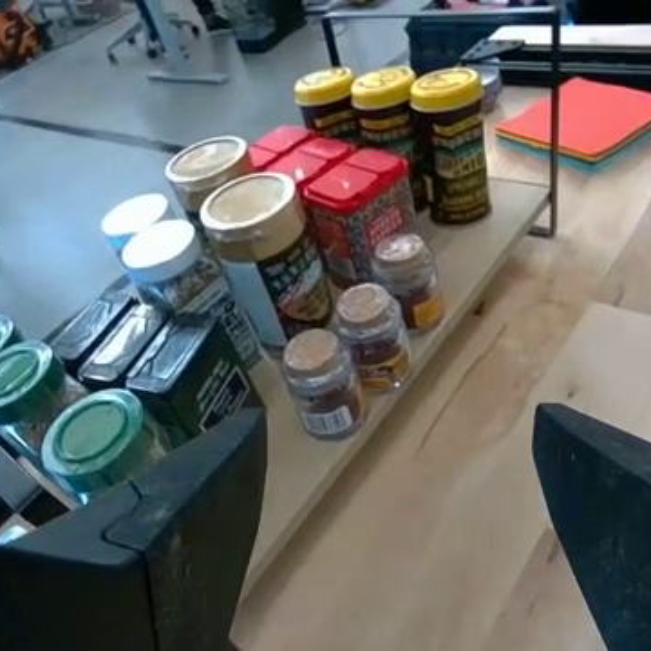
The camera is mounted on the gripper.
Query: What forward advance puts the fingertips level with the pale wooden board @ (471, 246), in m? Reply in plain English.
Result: 0.336 metres more.
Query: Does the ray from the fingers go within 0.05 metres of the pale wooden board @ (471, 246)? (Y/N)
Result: N.
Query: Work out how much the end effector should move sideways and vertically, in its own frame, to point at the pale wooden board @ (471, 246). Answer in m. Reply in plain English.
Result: Shift 0.086 metres right and 0.035 metres down.
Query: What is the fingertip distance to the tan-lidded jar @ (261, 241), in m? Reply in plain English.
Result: 0.234 metres away.
